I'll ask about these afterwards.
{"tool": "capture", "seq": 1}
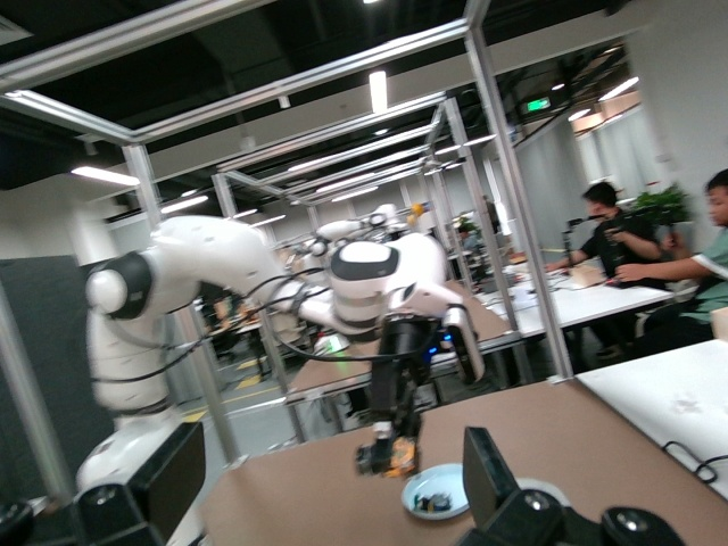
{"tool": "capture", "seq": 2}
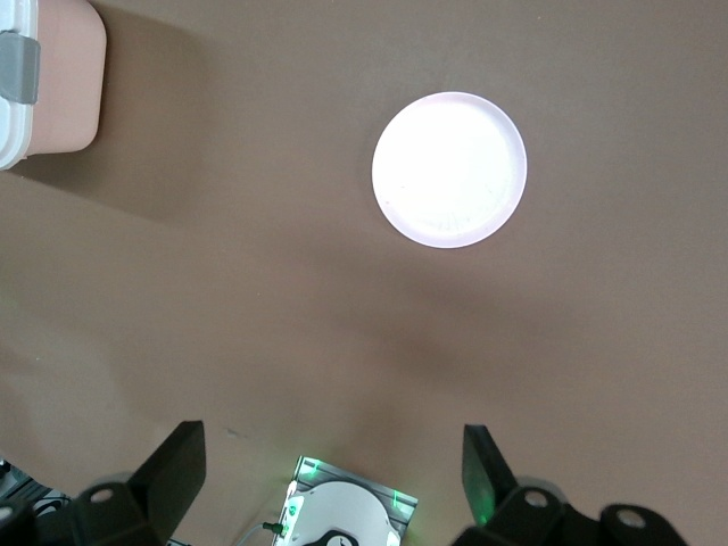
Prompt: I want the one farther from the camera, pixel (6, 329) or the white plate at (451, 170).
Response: pixel (6, 329)

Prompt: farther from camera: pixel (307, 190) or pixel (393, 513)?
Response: pixel (393, 513)

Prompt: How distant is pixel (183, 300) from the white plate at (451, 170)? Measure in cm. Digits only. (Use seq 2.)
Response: 43

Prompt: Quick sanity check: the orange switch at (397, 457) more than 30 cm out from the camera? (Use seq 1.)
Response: Yes.

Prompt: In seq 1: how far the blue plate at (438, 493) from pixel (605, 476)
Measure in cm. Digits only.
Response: 35

